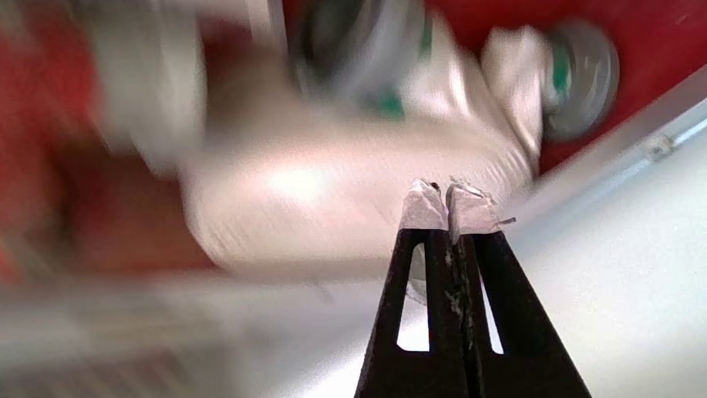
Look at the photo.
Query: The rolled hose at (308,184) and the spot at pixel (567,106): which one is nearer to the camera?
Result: The rolled hose at (308,184).
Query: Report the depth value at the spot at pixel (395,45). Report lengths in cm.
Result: 28.3 centimeters.
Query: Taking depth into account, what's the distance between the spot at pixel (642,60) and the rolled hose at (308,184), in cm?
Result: 29.5 centimeters.
